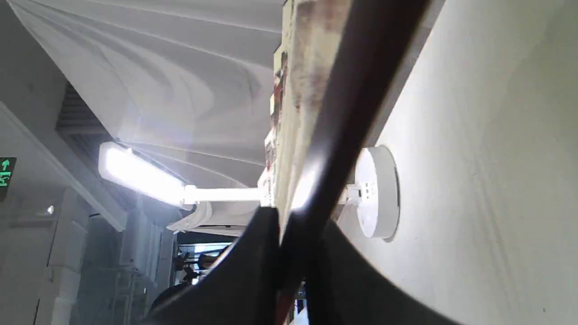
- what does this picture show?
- a tilted close-up over a pale tabletop, with a dark-edged object right in front of the camera and a lit white lamp behind it.
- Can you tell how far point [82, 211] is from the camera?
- about 421.2 cm
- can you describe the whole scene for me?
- the view is tipped on its side, with a pale tabletop on the right and a room stretching away on the left. a white lamp with a round base stands on the table with its light on, partly hidden by a blurry dark-edged object close to the camera. there's also a green lit sign at the far left.
